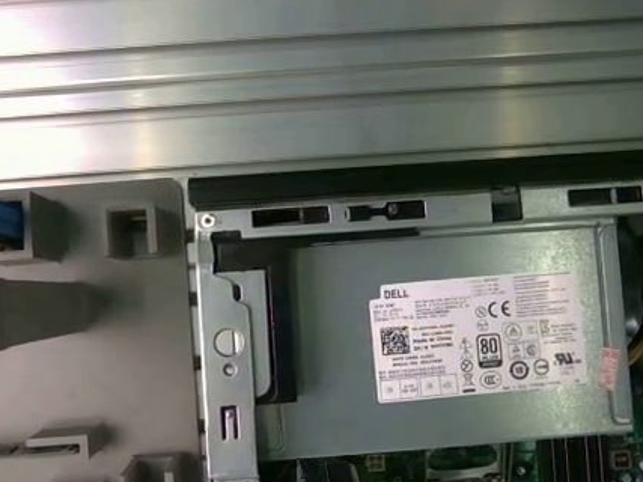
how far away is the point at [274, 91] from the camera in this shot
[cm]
Roughly 38.3 cm
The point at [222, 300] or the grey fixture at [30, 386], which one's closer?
The point at [222, 300]
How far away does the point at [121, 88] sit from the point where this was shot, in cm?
Roughly 37.6 cm
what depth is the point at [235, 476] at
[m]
Roughly 0.194 m
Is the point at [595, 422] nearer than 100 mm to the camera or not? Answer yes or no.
No
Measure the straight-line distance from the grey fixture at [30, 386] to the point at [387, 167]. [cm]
Roughly 26.9 cm
